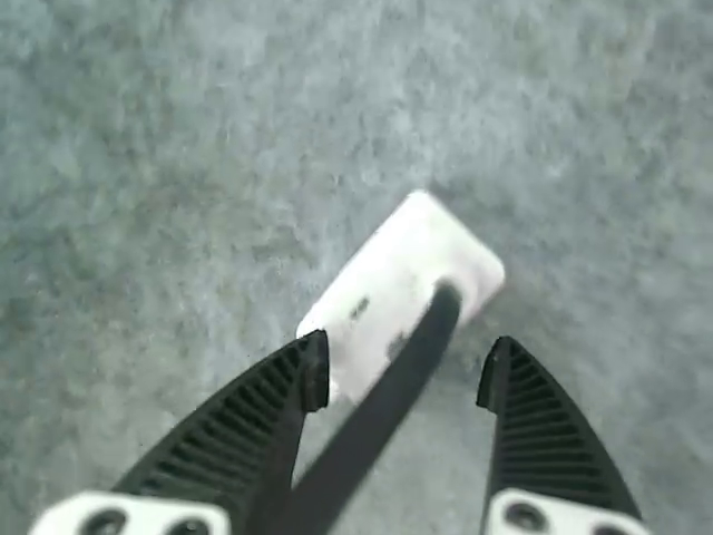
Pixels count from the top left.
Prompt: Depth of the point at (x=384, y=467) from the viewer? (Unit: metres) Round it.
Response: About 0.15 m.

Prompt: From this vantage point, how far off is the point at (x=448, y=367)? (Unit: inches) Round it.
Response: About 6 in.

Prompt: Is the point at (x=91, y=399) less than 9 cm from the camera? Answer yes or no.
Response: No.

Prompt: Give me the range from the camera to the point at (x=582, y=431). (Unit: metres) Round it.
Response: About 0.09 m.

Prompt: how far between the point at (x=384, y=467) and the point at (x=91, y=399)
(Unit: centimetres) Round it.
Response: About 9 cm.

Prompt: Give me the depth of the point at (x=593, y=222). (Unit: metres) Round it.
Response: About 0.14 m.

